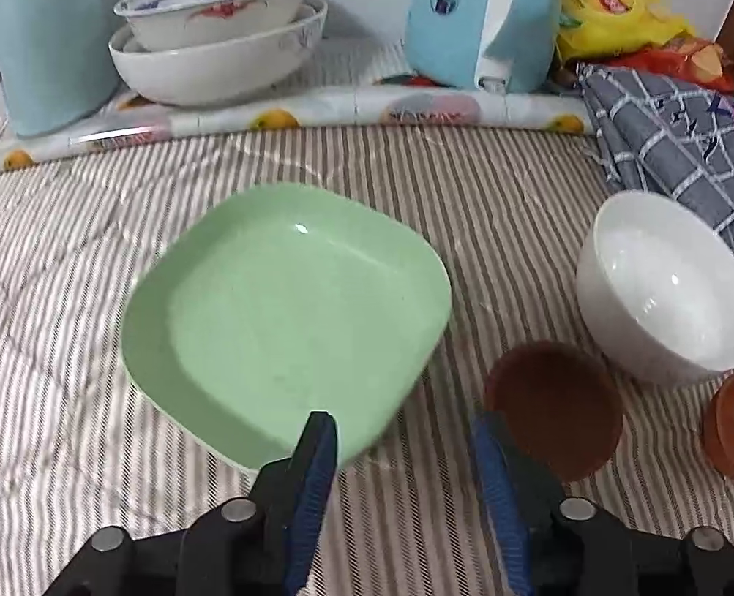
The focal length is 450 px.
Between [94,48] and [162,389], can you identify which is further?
[94,48]

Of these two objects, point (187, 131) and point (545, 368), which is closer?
point (545, 368)

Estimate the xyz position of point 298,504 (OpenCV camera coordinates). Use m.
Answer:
(-0.014, 0.040, 0.081)

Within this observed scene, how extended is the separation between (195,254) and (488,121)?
250 mm

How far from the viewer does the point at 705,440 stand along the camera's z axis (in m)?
0.195

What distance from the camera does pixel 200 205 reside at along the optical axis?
0.944 feet

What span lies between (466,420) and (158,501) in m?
0.158

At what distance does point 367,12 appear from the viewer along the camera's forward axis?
430 millimetres

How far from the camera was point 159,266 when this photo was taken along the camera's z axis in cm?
21.3

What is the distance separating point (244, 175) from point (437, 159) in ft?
0.468

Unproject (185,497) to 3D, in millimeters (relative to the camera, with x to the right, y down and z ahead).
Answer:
(-88, 93, 186)

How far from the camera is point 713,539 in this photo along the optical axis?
0.183ft

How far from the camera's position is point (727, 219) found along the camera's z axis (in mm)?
240

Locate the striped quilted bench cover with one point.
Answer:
(12, 374)

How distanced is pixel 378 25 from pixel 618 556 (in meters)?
0.523

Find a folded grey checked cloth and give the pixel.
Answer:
(700, 154)

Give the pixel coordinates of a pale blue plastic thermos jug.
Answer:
(38, 23)

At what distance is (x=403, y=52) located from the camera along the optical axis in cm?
42.7

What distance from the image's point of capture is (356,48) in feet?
1.400

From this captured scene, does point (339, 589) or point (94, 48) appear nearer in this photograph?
point (339, 589)
